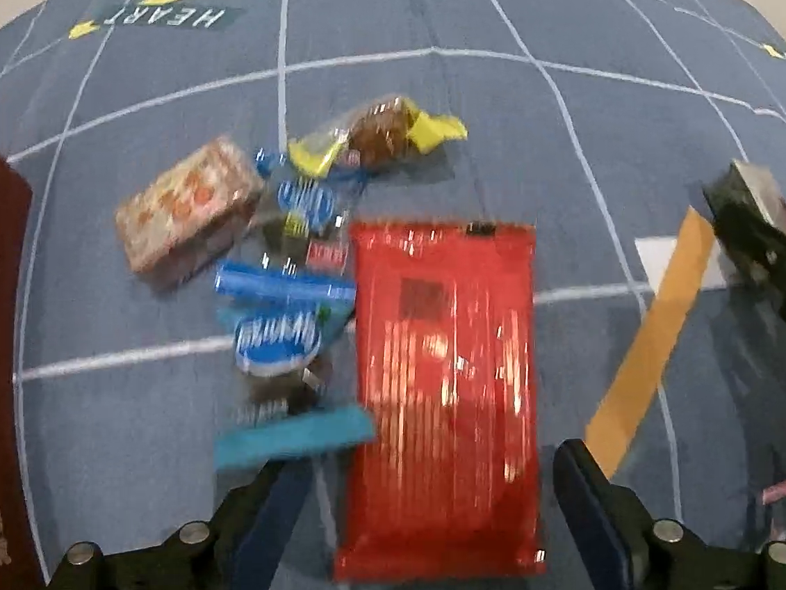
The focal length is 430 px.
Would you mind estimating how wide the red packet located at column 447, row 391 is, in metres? ~0.052 metres
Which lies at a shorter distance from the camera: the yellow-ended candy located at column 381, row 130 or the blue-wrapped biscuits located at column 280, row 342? the blue-wrapped biscuits
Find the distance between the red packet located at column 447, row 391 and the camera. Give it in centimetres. ~12.0 centimetres
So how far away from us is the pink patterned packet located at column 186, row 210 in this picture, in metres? ~0.114 metres
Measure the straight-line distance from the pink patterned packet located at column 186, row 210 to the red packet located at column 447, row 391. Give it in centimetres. ~9.8 centimetres
